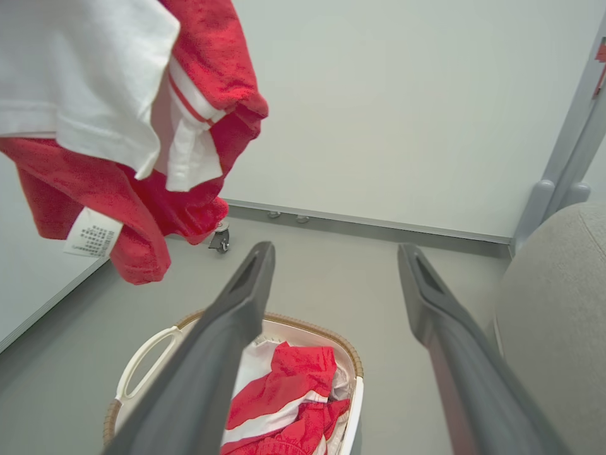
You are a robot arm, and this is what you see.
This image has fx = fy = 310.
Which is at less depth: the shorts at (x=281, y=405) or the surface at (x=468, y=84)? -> The shorts at (x=281, y=405).
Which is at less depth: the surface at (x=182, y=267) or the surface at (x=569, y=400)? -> The surface at (x=569, y=400).
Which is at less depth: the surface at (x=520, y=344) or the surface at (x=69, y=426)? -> The surface at (x=520, y=344).
